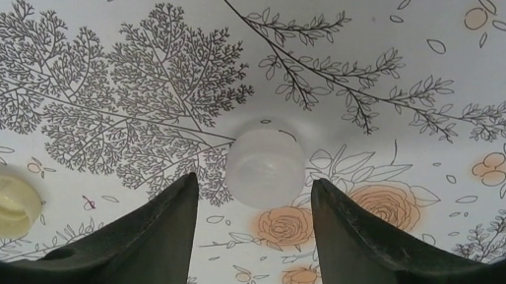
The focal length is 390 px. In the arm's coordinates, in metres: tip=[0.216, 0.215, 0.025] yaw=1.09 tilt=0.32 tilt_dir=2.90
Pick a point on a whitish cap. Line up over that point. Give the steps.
Whitish cap: at (266, 166)
Where the gripper would land: (254, 172)
Offset right in the image ~ 0.004 m
Offset up in the image ~ 0.002 m
Image right, in the arm's axes = (cos(yaw), sin(yaw)) = (cos(1.09), sin(1.09)) = (0.462, 0.887)
Image up, in the arm's axes = (-sin(yaw), cos(yaw)) = (-0.887, 0.462)
Move = offset right * image right + offset up * image up = 0.004 * (0.462, 0.887) + 0.002 * (-0.887, 0.462) = (0.000, 0.004) m
Target = tip + move = (0.216, 0.215) + (0.000, 0.004) = (0.216, 0.219) m
Distance to move = sqrt(0.000**2 + 0.004**2) = 0.004 m
Lined up before moving (within 0.02 m)? 0.004 < 0.02, so yes
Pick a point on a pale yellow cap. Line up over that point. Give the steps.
Pale yellow cap: at (2, 201)
Where the gripper would land: (254, 172)
Offset right in the image ~ -0.118 m
Offset up in the image ~ -0.027 m
Image right, in the arm's axes = (cos(yaw), sin(yaw)) = (cos(1.09), sin(1.09)) = (0.462, 0.887)
Image up, in the arm's axes = (-sin(yaw), cos(yaw)) = (-0.887, 0.462)
Move = offset right * image right + offset up * image up = -0.118 * (0.462, 0.887) + (-0.027) * (-0.887, 0.462) = (-0.031, -0.117) m
Target = tip + move = (0.216, 0.215) + (-0.031, -0.117) = (0.185, 0.098) m
Distance to move = sqrt((-0.031)**2 + (-0.117)**2) = 0.121 m
Lined up before moving (within 0.02 m)? 0.121 >= 0.02, so no
